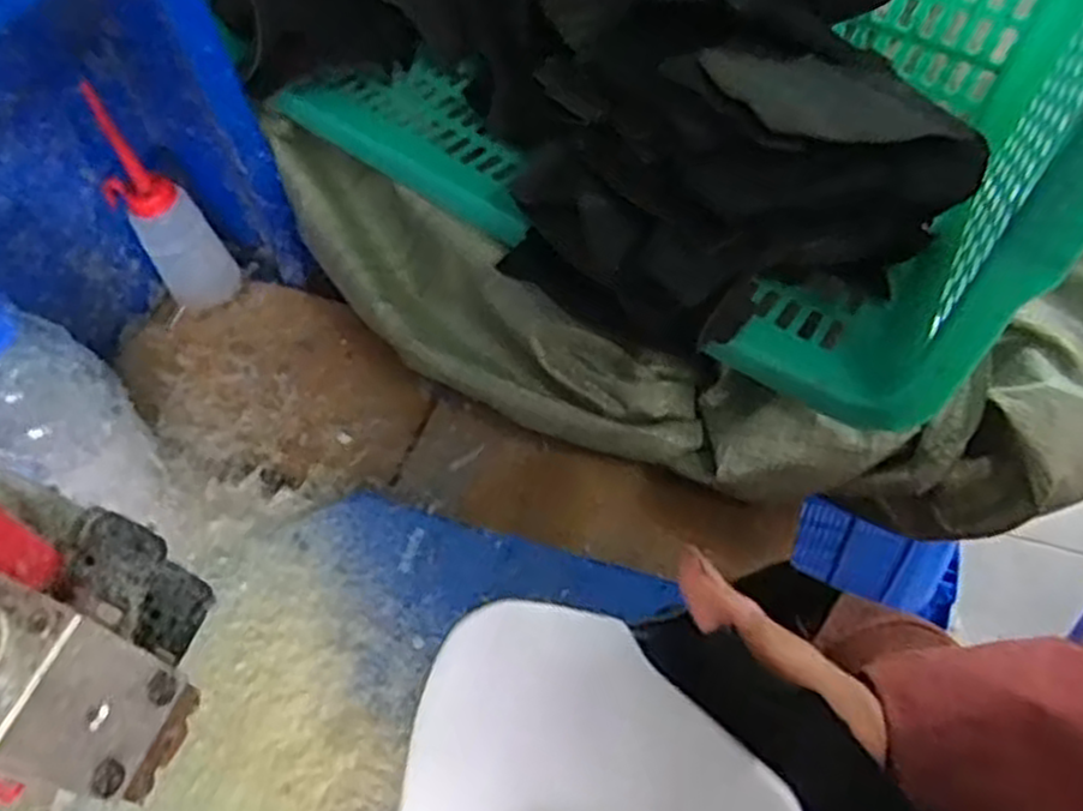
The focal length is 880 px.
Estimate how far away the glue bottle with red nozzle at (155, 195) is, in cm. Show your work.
Edge pixels: (80, 82), (228, 303)
True size ≈ 18.7 cm
Apparent size = √((228 − 80)² + (303 − 82)²) = 266 px
Distance from the camera = focal length × true size ÷ apparent size = 880 × 18.7 ÷ 266 = 61.9 cm
